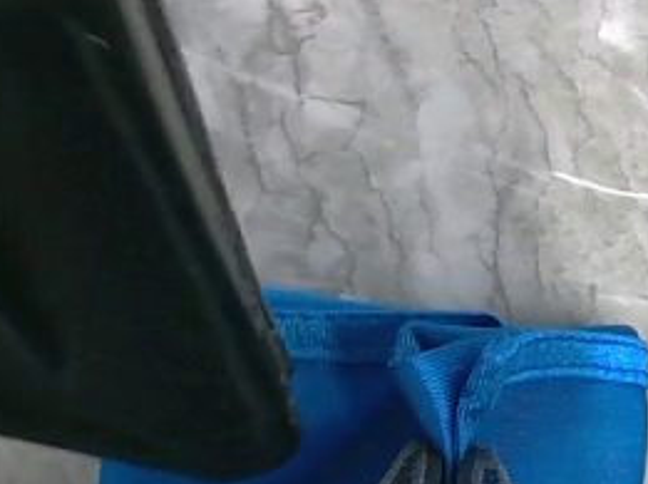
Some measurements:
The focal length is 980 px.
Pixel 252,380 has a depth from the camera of 12 centimeters.
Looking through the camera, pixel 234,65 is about 20 centimeters away.
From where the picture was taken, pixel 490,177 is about 20 centimeters away.
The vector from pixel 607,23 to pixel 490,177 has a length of 4 centimeters.
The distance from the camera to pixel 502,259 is 19 centimeters.
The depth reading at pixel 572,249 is 19 centimeters.
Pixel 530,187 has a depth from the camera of 20 centimeters.
